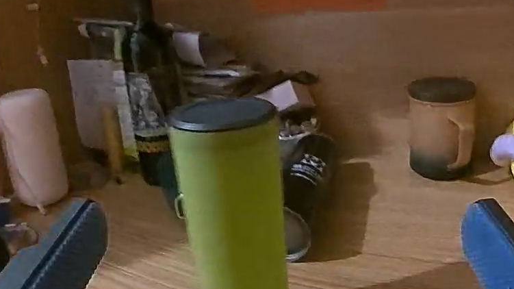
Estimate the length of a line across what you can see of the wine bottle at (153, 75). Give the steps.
Real span ≈ 7.1 cm
Endpoints: (127, 80), (179, 71)
Span in pixels = √((179 − 127)² + (80 − 71)²) = 53 px
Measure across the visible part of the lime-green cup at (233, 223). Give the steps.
Real span ≈ 5.9 cm
Endpoints: (187, 226), (282, 220)
Span in pixels = √((282 − 187)² + (226 − 220)²) = 95 px
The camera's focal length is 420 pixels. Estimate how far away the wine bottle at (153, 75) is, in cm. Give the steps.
Distance = focal length × real span / span in pixels = 420 × 7.1 / 53 = 56.3 cm
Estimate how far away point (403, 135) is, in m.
0.605
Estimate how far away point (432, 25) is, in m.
0.554
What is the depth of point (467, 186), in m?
0.480
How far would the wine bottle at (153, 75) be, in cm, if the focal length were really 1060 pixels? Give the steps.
Distance = focal length × real span / span in pixels = 1060 × 7.1 / 53 = 142.0 cm
